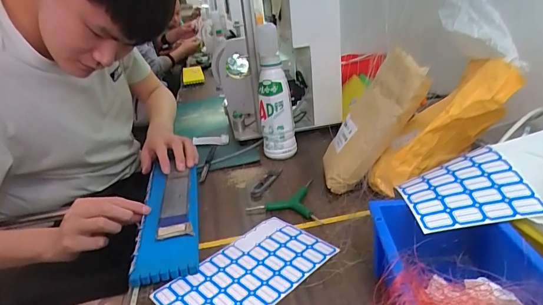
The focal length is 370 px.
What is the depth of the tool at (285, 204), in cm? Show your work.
Opposite edges: (245, 208), (306, 194)
True size across the line of sight ≈ 9.6 cm
Size in the image = √((306 − 245)² + (208 − 194)²) = 63 px
Distance from the camera = focal length × true size ÷ size in the image = 370 × 9.6 ÷ 63 = 56.4 cm
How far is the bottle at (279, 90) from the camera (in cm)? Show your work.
Opposite edges: (265, 22), (282, 159)
True size across the line of sight ≈ 27.1 cm
Size in the image = √((282 − 265)² + (159 − 22)²) = 138 px
Distance from the camera = focal length × true size ÷ size in the image = 370 × 27.1 ÷ 138 = 72.7 cm
